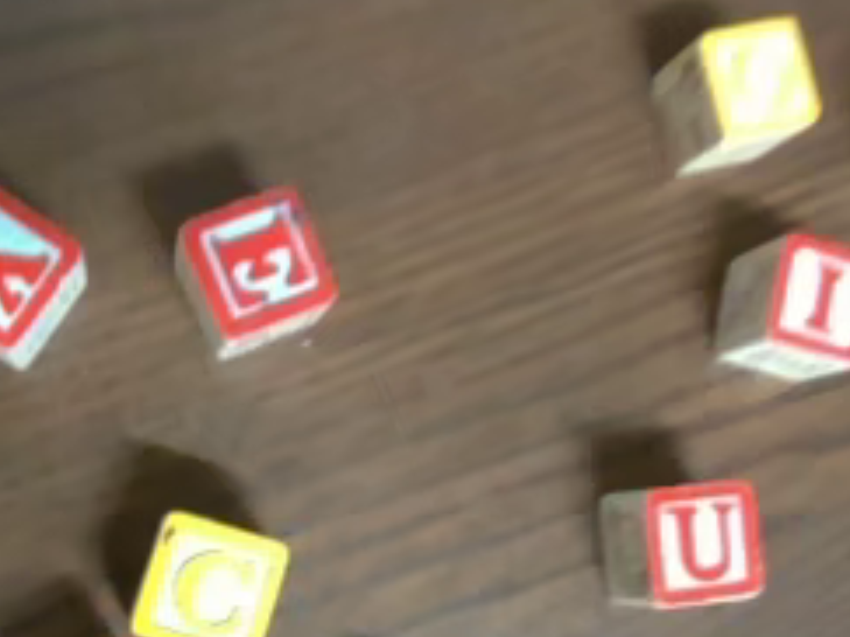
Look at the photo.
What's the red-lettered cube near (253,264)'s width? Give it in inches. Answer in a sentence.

The width across the red-lettered cube near (253,264) works out to 1.3 inches.

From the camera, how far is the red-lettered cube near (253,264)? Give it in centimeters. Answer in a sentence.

The depth of the red-lettered cube near (253,264) is 27.2 centimeters.

